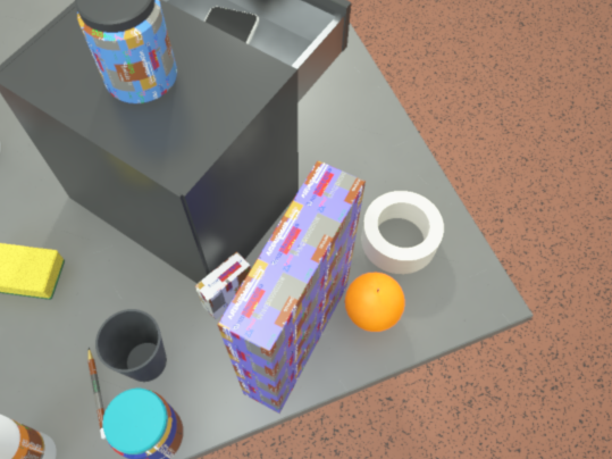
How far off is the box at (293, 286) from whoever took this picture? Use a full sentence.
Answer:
Relative to the camera, the box at (293, 286) sits at a depth of 0.575 meters.
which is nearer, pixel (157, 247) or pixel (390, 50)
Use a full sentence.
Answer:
Between pixel (390, 50) and pixel (157, 247), the nearer to the camera turns out to be pixel (157, 247).
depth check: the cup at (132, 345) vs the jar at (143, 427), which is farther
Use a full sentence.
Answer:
Between the cup at (132, 345) and the jar at (143, 427), the one lying at greater depth is the cup.
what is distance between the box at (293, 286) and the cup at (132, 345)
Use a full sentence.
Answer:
Going straight from the box at (293, 286) to the cup at (132, 345) covers 0.359 meters.
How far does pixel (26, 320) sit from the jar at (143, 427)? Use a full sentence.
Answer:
The real-world distance between the jar at (143, 427) and pixel (26, 320) is approximately 0.293 meters.
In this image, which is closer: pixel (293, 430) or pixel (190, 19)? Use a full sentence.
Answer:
Looking at pixel (293, 430) and pixel (190, 19), what sits nearer the lens is pixel (190, 19).
